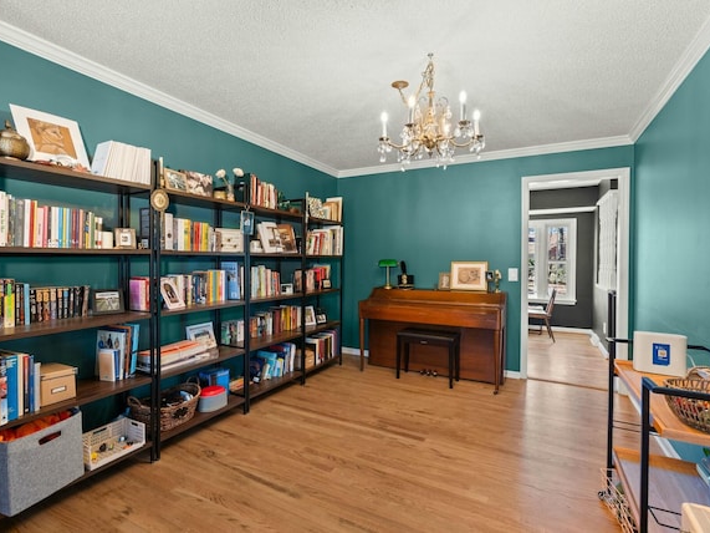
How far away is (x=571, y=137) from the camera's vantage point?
12.3 feet

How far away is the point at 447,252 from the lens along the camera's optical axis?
4536mm

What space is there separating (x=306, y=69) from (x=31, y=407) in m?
2.40

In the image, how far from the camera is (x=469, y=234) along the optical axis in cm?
443

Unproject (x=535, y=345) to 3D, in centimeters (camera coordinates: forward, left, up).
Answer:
(584, -276, -121)

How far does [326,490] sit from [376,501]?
0.94 feet

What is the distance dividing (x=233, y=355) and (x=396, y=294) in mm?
2112

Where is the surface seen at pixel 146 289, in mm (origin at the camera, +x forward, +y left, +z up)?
(2334, 1345, -148)

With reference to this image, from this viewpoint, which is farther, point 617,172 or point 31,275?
point 617,172

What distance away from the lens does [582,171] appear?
3923mm

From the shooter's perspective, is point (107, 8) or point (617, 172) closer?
point (107, 8)

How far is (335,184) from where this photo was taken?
16.8 feet

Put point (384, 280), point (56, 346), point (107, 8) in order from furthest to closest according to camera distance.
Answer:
1. point (384, 280)
2. point (56, 346)
3. point (107, 8)

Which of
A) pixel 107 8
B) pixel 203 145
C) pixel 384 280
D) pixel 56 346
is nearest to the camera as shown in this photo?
pixel 107 8

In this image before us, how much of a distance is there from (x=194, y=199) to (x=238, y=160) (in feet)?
2.91

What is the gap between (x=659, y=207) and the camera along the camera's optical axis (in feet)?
9.57

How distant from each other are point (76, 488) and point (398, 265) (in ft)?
12.1

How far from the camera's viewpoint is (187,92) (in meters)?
2.66

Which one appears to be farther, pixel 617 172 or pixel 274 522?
pixel 617 172

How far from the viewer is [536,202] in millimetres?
7027

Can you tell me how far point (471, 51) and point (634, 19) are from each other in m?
0.76

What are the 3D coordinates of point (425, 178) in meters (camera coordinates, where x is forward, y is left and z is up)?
(4.62, -0.86, 1.08)

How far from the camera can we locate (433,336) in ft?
12.7
